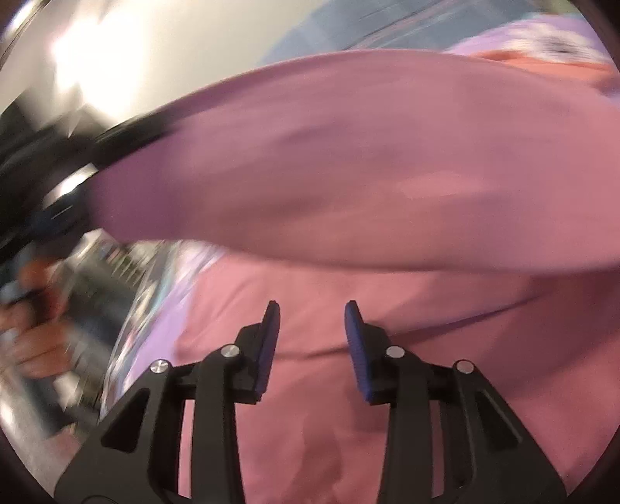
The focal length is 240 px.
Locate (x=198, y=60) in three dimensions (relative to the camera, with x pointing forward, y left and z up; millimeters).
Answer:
(923, 629, 1041)

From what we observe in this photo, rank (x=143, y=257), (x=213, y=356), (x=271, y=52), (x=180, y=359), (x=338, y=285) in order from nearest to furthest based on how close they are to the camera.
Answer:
(x=213, y=356), (x=338, y=285), (x=180, y=359), (x=271, y=52), (x=143, y=257)

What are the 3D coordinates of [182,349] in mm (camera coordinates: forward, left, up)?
(279, 181, -147)

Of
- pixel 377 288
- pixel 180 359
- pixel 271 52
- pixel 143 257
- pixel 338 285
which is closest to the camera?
pixel 377 288

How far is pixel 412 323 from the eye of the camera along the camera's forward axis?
10.5 centimetres

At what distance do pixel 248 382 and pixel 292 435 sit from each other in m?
0.076

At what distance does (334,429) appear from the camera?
0.094 m

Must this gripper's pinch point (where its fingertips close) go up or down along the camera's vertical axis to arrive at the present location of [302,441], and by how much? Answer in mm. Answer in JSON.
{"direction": "down", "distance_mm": 71}

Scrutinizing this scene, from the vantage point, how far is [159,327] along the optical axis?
21.16 inches

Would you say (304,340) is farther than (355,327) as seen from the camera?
Yes

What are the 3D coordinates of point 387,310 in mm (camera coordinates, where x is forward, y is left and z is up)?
(121, -41, -35)

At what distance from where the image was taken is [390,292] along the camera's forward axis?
12.6 centimetres

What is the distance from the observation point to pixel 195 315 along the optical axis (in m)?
0.315

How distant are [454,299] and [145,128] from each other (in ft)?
0.581

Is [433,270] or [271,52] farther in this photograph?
[271,52]

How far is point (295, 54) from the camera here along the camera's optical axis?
710 mm

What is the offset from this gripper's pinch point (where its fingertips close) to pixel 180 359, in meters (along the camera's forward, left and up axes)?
(0.137, 0.180, -0.119)

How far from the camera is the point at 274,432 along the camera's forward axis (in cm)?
11.3

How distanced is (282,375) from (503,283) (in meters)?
0.139

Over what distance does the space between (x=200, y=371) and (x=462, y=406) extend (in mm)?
83

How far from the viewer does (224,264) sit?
34.4 centimetres

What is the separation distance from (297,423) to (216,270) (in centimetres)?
29.4

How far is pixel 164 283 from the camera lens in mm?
728

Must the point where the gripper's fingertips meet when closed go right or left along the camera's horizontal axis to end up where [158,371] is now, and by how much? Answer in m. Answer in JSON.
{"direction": "left", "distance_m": 0.054}

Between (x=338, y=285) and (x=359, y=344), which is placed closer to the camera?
(x=359, y=344)

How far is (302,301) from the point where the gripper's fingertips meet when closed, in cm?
4.7

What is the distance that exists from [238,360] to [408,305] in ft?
0.280
